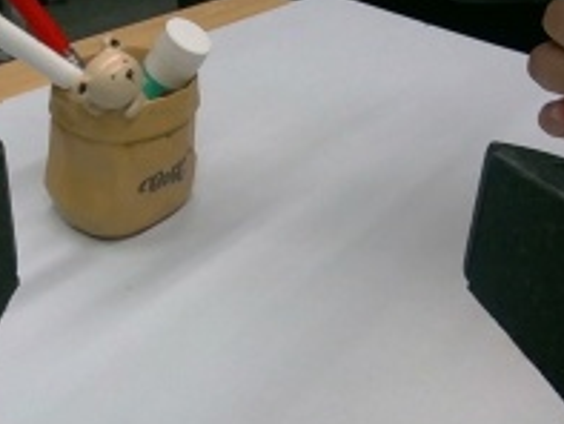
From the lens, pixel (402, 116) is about 47.1cm away.
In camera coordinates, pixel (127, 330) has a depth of 27.8cm.
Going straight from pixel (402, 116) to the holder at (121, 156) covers 24.4cm.
